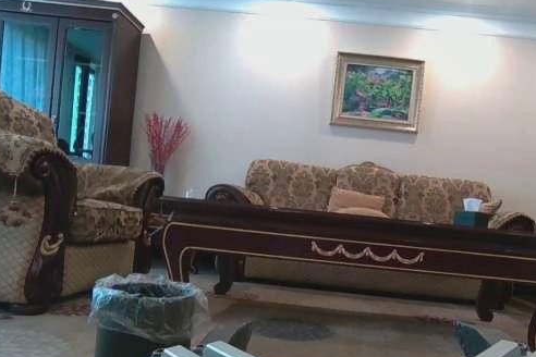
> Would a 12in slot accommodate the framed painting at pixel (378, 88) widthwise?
No.
